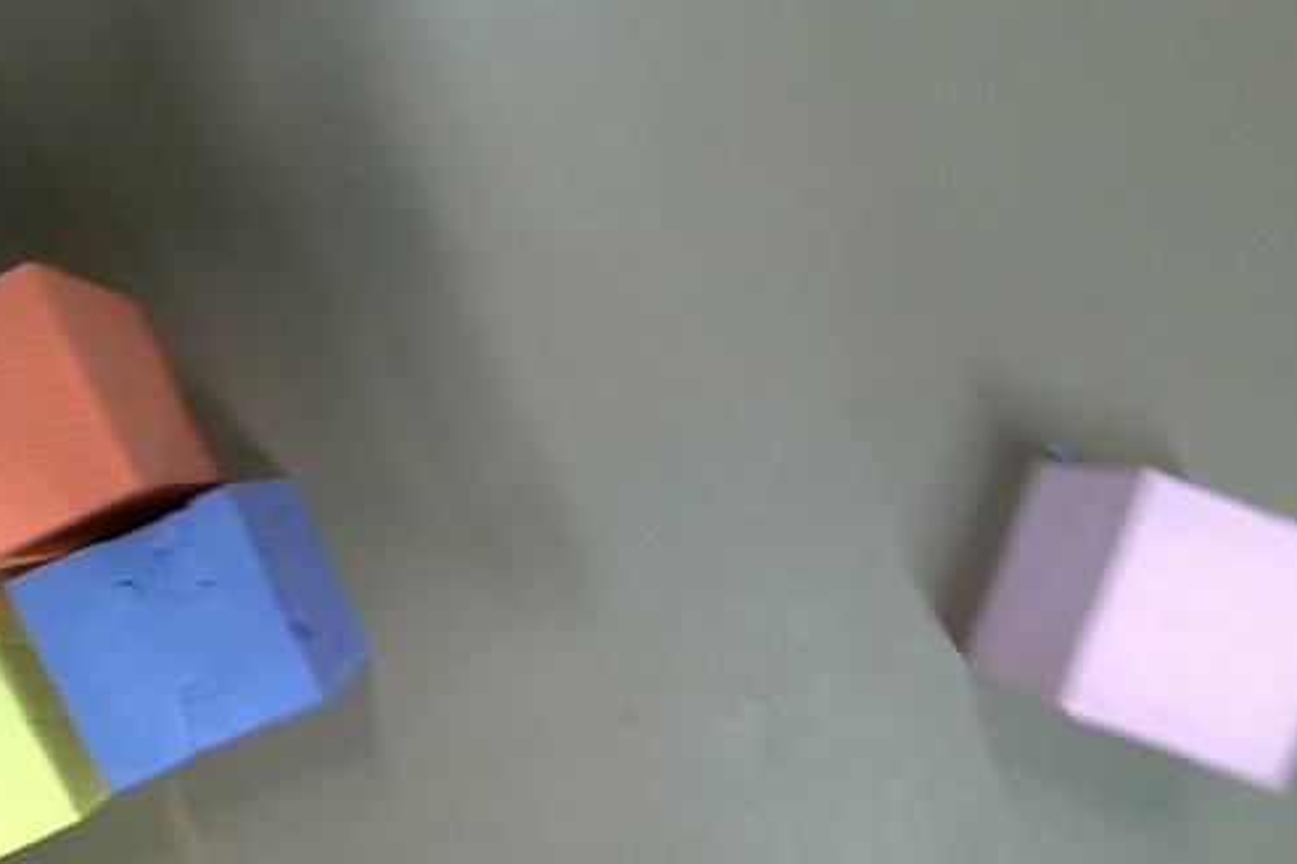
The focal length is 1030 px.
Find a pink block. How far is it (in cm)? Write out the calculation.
Location: (1182, 616)
Opposite edges: (1124, 733), (1214, 493)
Apparent size = sqrt((1214 - 1124)**2 + (733 - 493)**2) = 256 px
True size ~ 6.3 cm
Distance from the camera = focal length * true size / apparent size = 1030 * 6.3 / 256 = 25.3 cm
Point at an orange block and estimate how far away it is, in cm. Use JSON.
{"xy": [14, 418], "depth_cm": 24.2}
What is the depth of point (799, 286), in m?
0.304
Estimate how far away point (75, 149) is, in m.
0.302
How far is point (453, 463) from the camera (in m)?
0.308
